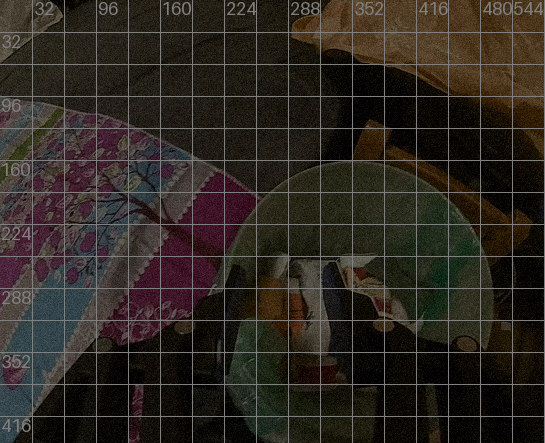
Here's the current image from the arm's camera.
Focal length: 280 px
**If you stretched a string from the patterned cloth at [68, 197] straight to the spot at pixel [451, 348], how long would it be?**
About 40.4 centimeters

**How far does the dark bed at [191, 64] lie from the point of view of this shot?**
About 45.5 centimeters

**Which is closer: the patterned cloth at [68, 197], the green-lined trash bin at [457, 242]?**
The green-lined trash bin

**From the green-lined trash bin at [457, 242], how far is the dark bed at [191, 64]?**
About 51.5 centimeters

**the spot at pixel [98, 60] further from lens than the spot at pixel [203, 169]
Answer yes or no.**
Yes

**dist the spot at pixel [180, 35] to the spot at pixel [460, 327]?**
About 74.9 centimeters

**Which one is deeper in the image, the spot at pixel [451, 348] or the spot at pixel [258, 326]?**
The spot at pixel [258, 326]

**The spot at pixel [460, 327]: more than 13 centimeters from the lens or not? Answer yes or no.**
Yes

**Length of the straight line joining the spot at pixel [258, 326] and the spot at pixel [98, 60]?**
About 69.1 centimeters

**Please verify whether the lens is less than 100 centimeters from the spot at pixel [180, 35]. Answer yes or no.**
Yes

